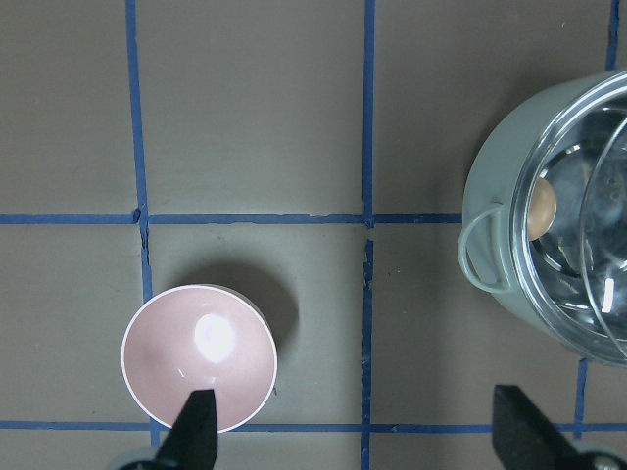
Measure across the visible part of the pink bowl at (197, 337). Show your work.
True span ≈ 14.8 cm
Edge pixels: (121, 358), (276, 358)
Span in the image = 276 − 121 = 155 px
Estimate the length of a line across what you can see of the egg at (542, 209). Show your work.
True span ≈ 5.3 cm
Edge pixels: (536, 238), (548, 182)
Span in the image = √((548 − 536)² + (238 − 182)²) = 57 px
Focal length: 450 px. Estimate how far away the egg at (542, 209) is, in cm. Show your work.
Distance = focal length × true span ÷ span in the image = 450 × 5.3 ÷ 57 = 41.8 cm
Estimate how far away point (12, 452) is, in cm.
52.4
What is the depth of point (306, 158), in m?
0.474
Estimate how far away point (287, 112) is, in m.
0.467
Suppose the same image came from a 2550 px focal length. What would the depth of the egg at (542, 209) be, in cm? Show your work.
Distance = focal length × true span ÷ span in the image = 2550 × 5.3 ÷ 57 = 237.1 cm
